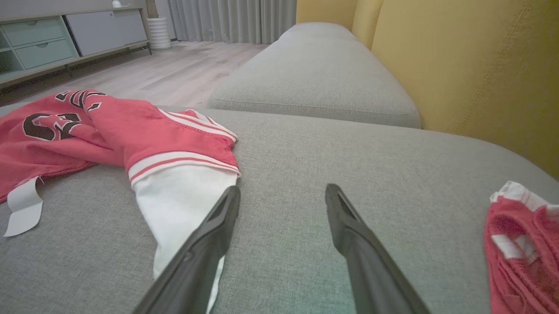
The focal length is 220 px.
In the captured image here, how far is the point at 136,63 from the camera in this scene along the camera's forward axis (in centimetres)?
219.6

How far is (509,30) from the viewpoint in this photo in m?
0.333

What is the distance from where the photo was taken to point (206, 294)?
70 mm

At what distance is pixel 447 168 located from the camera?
0.256 meters

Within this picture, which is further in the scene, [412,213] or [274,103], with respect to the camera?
[274,103]

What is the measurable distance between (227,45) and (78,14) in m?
1.720

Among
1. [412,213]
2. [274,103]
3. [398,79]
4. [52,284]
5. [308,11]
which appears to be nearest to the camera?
[52,284]

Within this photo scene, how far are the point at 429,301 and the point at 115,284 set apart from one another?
0.208 m

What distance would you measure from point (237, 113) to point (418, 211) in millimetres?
305

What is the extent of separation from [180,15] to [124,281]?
409.2cm

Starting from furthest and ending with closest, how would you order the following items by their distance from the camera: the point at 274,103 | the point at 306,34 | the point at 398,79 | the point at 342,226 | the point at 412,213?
the point at 306,34
the point at 398,79
the point at 274,103
the point at 412,213
the point at 342,226

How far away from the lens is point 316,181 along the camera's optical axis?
222mm

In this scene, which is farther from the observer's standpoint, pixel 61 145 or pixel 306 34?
pixel 306 34

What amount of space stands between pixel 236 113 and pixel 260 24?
3.351 metres

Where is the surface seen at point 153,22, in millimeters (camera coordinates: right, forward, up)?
(-1542, 2570, 1866)

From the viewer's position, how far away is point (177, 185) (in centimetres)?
17.3

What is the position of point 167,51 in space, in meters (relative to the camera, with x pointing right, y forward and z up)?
(-1.429, 2.700, 1.576)

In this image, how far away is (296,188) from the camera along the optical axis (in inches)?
8.35

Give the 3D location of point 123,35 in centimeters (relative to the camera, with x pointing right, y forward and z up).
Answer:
(-159.0, 212.6, 142.8)

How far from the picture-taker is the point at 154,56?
2446mm

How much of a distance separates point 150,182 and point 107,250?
0.190ft

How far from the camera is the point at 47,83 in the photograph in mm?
1687

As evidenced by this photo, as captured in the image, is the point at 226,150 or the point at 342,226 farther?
the point at 226,150
